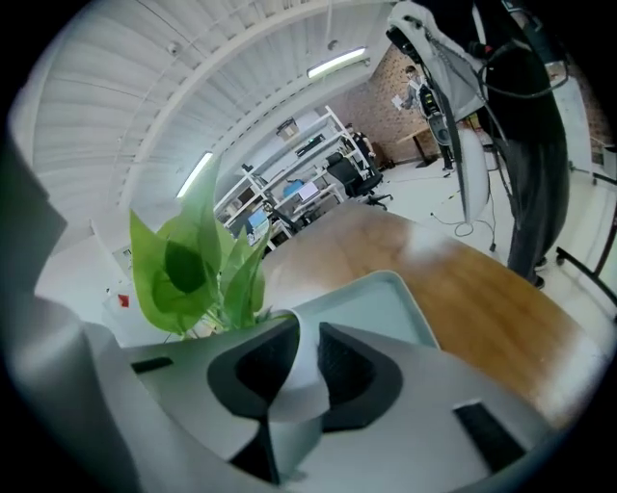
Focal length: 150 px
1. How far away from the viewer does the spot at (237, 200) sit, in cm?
323
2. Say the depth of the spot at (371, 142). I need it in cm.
425
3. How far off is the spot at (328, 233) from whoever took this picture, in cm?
51
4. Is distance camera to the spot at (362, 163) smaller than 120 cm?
No
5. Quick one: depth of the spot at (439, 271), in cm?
15
